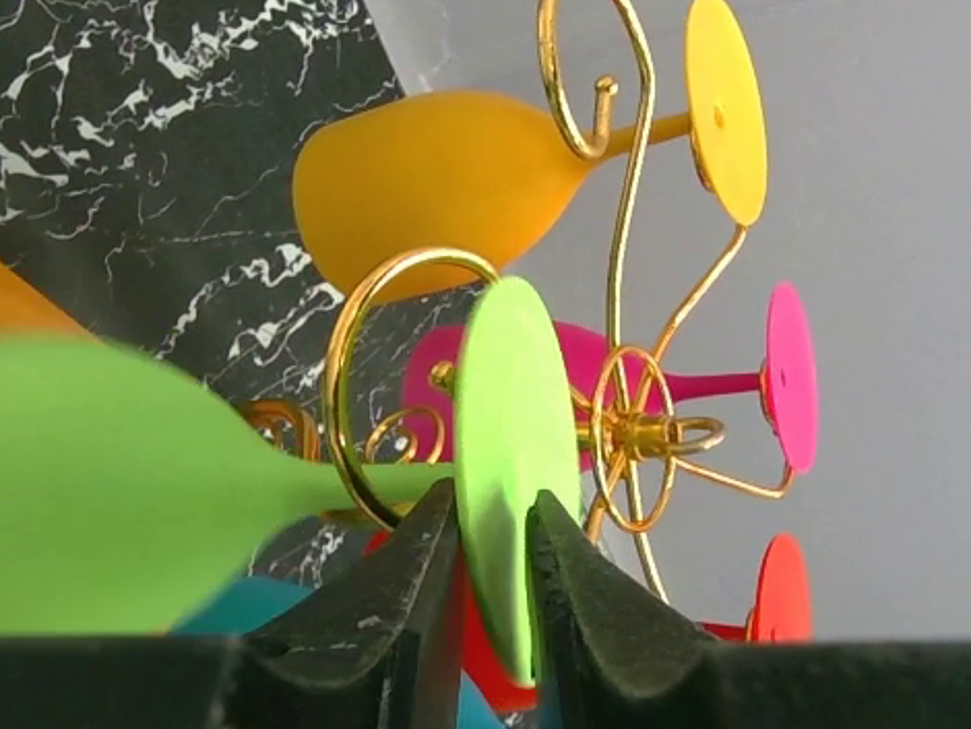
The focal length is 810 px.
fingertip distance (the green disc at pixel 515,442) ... 13mm
